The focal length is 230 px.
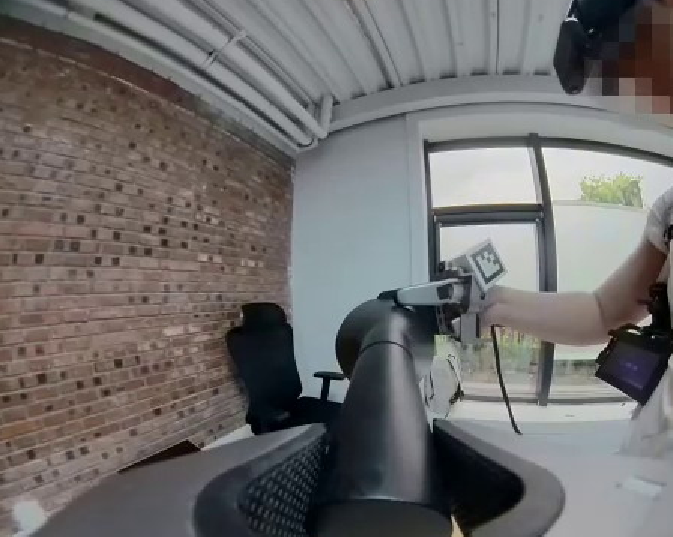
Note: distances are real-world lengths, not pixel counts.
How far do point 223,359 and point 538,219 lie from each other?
243.6 centimetres

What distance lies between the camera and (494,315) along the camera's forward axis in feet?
0.978

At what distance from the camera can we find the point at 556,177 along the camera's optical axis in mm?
1301

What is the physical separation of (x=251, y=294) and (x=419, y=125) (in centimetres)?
181.2

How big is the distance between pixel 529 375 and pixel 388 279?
1368mm

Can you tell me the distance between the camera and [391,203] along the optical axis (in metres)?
1.661

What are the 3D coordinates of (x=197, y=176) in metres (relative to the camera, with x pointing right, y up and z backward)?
(-0.849, 0.580, -1.315)

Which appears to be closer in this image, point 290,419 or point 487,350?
point 290,419

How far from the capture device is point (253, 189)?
1.710m

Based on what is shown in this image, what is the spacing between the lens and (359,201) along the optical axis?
179.7cm

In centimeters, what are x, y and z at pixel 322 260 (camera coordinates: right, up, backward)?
(-11.8, 6.9, -190.5)

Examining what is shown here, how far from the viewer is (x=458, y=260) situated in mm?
321

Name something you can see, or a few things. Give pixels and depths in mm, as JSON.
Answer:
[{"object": "black office chair", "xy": [268, 366], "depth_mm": 1334}]

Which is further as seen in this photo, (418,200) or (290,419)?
(418,200)

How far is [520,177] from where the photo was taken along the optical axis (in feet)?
4.799

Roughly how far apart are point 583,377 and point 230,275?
2.724m

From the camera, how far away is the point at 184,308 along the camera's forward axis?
1182 millimetres
